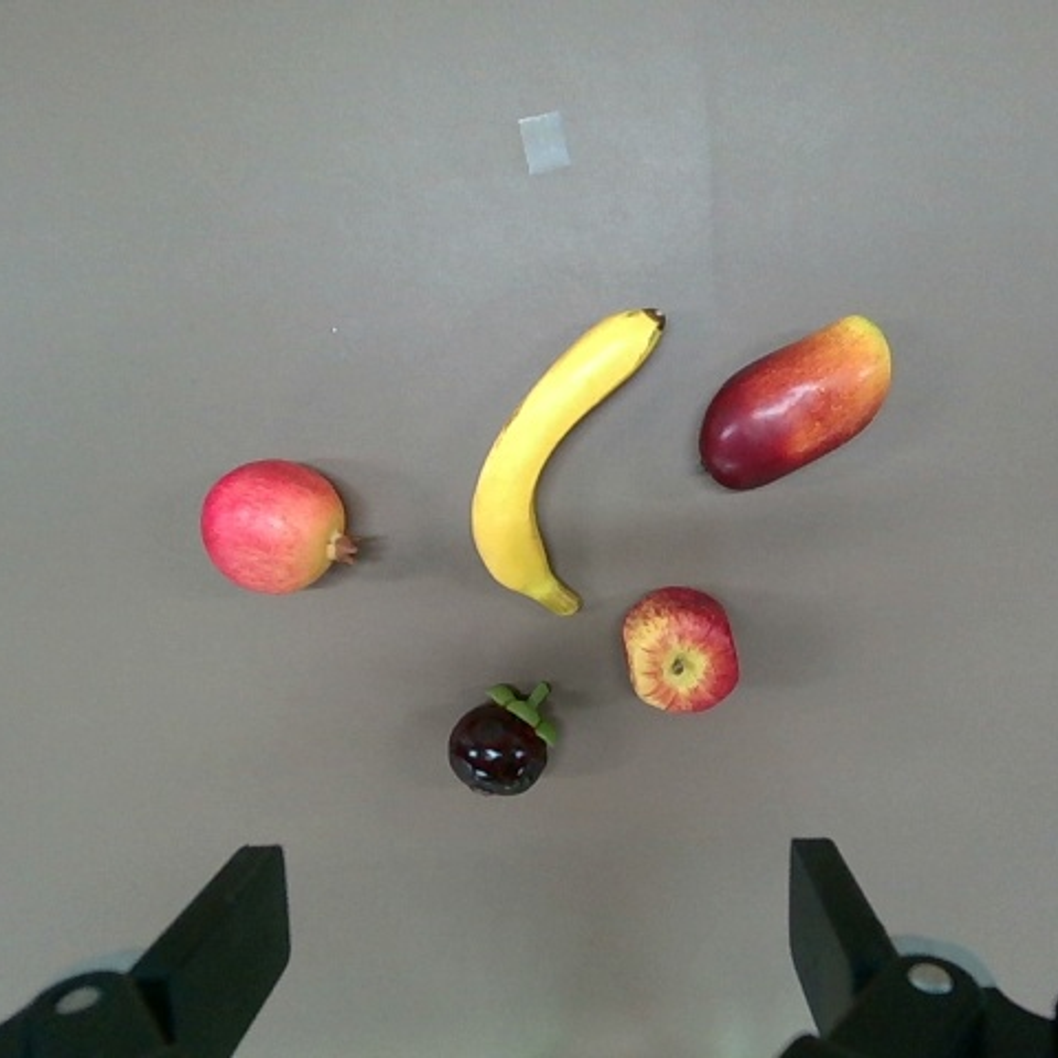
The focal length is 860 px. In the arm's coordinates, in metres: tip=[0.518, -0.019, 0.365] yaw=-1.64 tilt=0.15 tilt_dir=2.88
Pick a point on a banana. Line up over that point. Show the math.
Banana: pixel (543, 450)
Spot straight below the gripper: (597, 495)
Error right in the picture ≈ -0.029 m
Error up in the picture ≈ 0.033 m
Picture right, in the arm's axes = (cos(yaw), sin(yaw)) = (cos(-1.64), sin(-1.64)) = (-0.069, -0.998)
Picture up, in the arm's axes = (-sin(yaw), cos(yaw)) = (0.998, -0.069)
Move = error right × picture right + error up × picture up = -0.029 × (-0.069, -0.998) + 0.033 × (0.998, -0.069) = (0.035, 0.027) m
Goal = tip + move = (0.518, -0.019) + (0.035, 0.027) = (0.553, 0.008) m
Length of the move = √(0.035² + 0.027²) = 0.044 m
Lined up to begin with (within 0.02 m)? 0.044 ≥ 0.02, so no
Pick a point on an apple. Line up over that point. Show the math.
Apple: pixel (679, 649)
Spot straight below the gripper: (597, 495)
Error right in the picture ≈ 0.046 m
Error up in the picture ≈ -0.077 m
Picture right, in the arm's axes = (cos(yaw), sin(yaw)) = (cos(-1.64), sin(-1.64)) = (-0.069, -0.998)
Picture up, in the arm's axes = (-sin(yaw), cos(yaw)) = (0.998, -0.069)
Move = error right × picture right + error up × picture up = 0.046 × (-0.069, -0.998) + (-0.077) × (0.998, -0.069) = (-0.080, -0.041) m
Goal = tip + move = (0.518, -0.019) + (-0.080, -0.041) = (0.438, -0.060) m
Length of the move = √((-0.080)² + (-0.041)²) = 0.090 m
Lined up to begin with (within 0.02 m)? 0.090 ≥ 0.02, so no
